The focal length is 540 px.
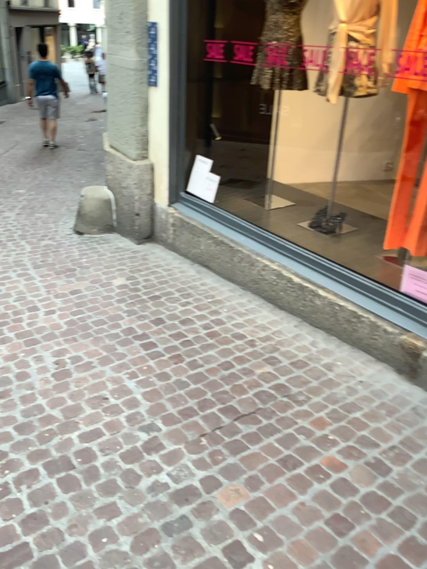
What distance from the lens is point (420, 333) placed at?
8.81 ft

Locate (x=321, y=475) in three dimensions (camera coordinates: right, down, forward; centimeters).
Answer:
(43, 75, 214)

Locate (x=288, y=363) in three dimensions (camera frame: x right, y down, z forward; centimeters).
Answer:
(40, 43, 289)

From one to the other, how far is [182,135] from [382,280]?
6.78ft

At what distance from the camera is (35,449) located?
7.49ft

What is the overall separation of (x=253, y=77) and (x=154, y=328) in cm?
180

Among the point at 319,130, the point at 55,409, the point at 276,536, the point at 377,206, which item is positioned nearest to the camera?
the point at 276,536

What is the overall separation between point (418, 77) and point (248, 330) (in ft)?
5.46

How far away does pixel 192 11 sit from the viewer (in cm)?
394

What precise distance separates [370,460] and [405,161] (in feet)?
5.60

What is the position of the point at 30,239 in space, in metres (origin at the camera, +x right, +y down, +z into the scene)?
(-1.63, -0.40, 4.75)

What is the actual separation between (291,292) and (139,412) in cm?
129

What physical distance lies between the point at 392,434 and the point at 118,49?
3.54m

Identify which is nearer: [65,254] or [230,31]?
[230,31]

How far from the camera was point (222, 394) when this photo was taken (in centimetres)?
265

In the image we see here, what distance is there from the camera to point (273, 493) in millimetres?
2055

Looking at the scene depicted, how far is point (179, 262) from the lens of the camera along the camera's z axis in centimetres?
425

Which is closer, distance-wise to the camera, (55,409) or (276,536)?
(276,536)

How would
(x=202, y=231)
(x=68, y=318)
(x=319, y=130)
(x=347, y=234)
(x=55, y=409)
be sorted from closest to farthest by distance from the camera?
(x=55, y=409) < (x=68, y=318) < (x=347, y=234) < (x=202, y=231) < (x=319, y=130)

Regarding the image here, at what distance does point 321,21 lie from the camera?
4.42m

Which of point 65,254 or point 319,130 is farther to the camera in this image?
point 319,130

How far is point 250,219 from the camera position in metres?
4.03

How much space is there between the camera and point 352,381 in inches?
107
